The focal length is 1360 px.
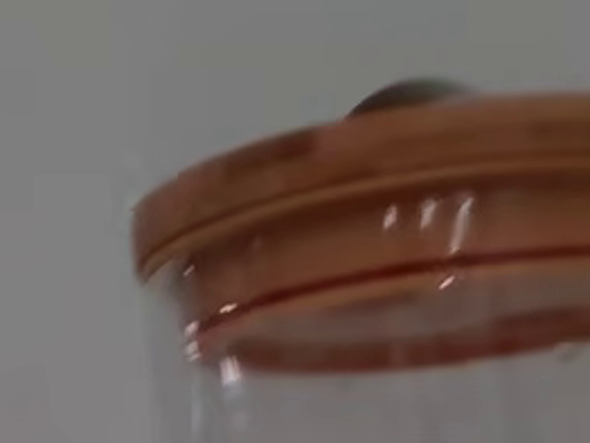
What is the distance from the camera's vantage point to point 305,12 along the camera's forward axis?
498 millimetres

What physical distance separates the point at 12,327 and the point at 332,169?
0.296 meters

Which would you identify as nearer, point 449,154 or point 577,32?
point 449,154

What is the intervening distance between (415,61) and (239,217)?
0.210 meters

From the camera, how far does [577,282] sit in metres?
0.285

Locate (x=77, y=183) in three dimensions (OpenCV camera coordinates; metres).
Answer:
(-0.083, -0.015, 0.525)

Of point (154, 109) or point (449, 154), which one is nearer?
point (449, 154)

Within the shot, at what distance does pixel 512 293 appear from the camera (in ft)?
0.987

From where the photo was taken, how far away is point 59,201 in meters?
0.527

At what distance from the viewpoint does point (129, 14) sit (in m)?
0.527

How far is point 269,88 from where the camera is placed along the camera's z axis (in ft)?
1.658

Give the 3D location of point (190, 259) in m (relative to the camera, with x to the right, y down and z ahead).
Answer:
(-0.023, 0.008, 0.300)

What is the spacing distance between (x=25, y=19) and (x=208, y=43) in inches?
3.05

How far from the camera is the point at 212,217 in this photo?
285 mm

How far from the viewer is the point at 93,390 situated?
0.517 meters

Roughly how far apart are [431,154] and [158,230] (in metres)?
0.070

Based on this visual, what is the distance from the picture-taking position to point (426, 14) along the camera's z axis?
0.475 m

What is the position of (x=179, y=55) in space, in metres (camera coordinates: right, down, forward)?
(-0.044, -0.064, 0.521)

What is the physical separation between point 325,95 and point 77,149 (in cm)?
10.3

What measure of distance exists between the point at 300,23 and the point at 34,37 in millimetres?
111

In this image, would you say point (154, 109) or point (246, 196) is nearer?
point (246, 196)
